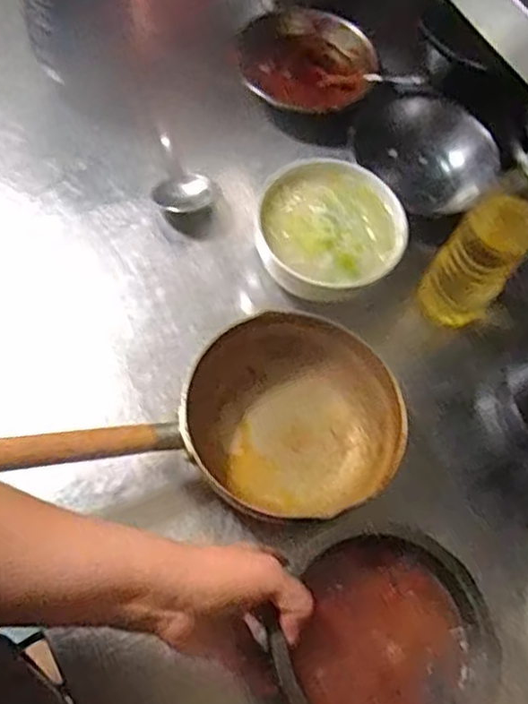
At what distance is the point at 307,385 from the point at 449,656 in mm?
255

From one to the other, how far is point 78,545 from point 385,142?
1.869ft

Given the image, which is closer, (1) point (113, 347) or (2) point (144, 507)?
(2) point (144, 507)

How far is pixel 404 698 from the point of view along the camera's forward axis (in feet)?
1.517

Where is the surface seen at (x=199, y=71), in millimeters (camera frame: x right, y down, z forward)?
(-74, -320, 758)

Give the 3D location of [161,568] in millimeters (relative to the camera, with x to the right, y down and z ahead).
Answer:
(-62, 130, 415)

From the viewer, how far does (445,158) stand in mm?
748

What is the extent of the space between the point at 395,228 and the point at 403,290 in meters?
0.075

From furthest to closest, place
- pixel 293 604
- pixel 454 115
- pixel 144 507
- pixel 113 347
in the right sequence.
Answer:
pixel 454 115 > pixel 113 347 > pixel 144 507 > pixel 293 604

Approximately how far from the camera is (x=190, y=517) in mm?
585

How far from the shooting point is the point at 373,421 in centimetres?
62.9

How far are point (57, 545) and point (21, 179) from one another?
1.511 feet

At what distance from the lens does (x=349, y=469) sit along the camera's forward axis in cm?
62.8

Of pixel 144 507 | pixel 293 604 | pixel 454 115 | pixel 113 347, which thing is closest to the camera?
pixel 293 604

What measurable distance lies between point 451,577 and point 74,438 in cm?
29.3

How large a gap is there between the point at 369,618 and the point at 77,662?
23.7cm

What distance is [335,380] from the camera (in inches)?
25.06

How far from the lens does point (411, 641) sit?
481 millimetres

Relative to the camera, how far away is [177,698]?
1.801ft

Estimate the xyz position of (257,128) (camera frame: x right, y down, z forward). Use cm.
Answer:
(-0.7, -25.5, 76.3)

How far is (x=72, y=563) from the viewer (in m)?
0.395

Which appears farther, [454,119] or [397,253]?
[454,119]

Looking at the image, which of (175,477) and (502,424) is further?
(502,424)
